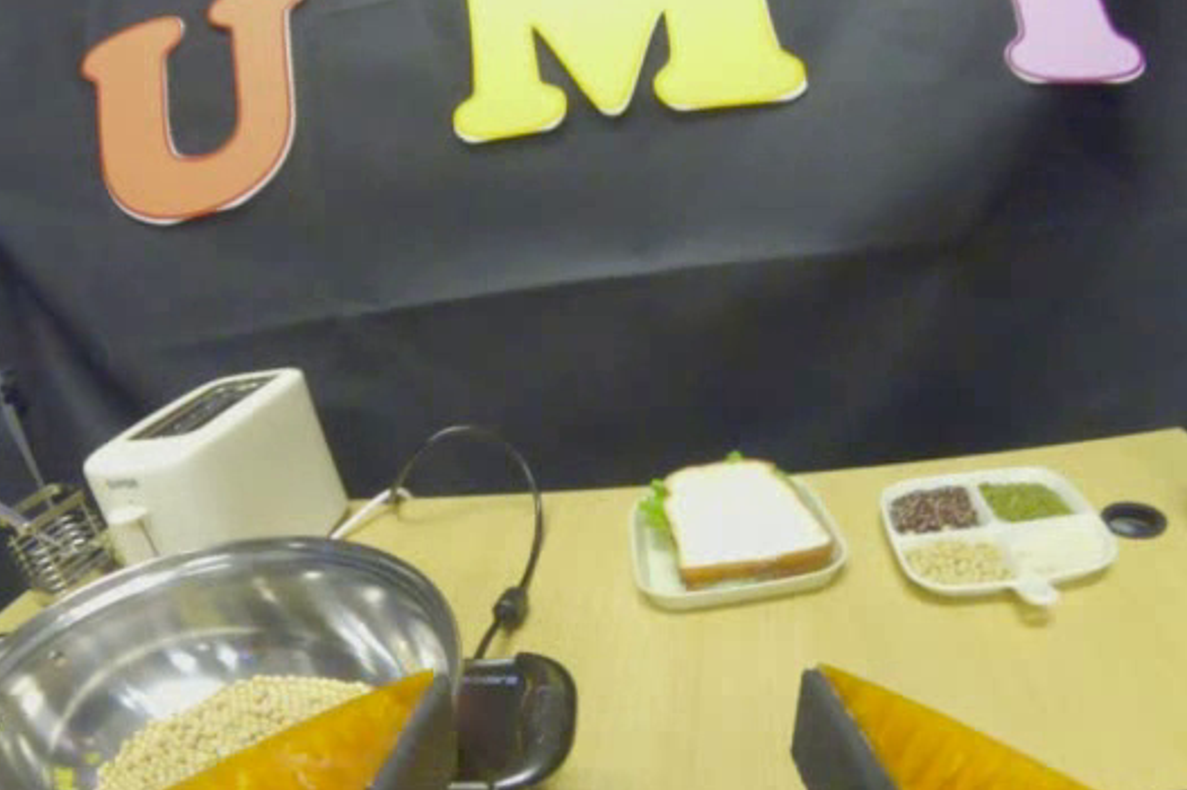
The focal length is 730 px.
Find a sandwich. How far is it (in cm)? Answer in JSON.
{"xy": [739, 520], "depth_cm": 51.7}
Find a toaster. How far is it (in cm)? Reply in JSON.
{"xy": [208, 475], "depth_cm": 45.7}
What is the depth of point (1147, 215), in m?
0.62
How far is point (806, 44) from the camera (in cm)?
63.7
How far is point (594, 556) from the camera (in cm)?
55.8
